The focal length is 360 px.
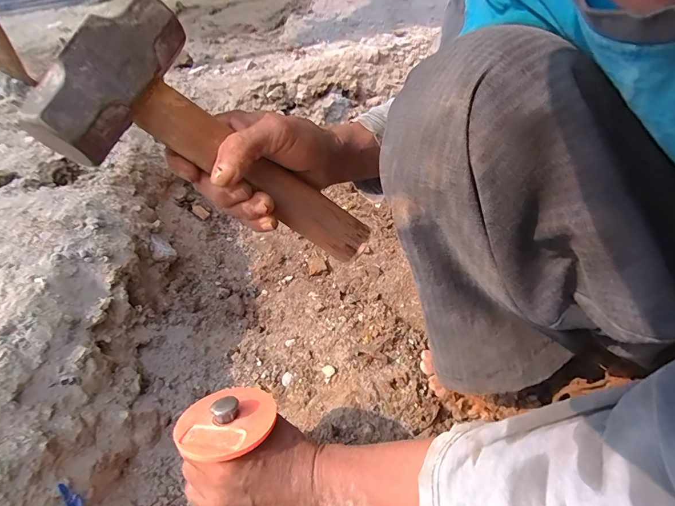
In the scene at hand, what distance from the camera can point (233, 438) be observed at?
271 millimetres

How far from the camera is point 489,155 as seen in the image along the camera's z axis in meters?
0.169

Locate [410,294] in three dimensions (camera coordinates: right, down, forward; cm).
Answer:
(11.6, 6.7, 58.0)

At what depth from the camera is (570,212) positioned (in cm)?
17.7

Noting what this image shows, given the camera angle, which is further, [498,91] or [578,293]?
[578,293]

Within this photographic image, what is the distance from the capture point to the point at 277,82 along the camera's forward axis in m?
0.841

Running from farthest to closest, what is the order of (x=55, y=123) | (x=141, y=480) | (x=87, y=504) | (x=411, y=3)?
(x=411, y=3) → (x=141, y=480) → (x=87, y=504) → (x=55, y=123)

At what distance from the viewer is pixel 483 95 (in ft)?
0.535

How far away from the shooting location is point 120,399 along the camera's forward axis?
1.212 ft

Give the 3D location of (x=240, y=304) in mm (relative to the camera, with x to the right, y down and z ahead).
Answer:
(-146, 77, 546)

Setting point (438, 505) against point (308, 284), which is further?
point (308, 284)

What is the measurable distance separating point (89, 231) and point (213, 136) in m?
0.295

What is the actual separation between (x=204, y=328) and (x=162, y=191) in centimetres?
25.7

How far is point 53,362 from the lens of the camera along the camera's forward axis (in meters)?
0.336

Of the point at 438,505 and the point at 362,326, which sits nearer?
the point at 438,505

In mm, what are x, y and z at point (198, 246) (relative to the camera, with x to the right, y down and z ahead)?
(-231, -11, 601)

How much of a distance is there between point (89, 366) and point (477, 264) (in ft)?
1.209

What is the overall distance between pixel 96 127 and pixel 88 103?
0.013 meters

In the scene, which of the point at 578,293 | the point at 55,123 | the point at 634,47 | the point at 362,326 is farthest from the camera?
the point at 362,326

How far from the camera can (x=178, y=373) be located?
43.2 centimetres

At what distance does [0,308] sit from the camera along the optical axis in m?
0.349

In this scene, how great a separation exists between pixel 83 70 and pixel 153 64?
3.9 cm

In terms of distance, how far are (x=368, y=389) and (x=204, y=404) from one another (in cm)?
19.6
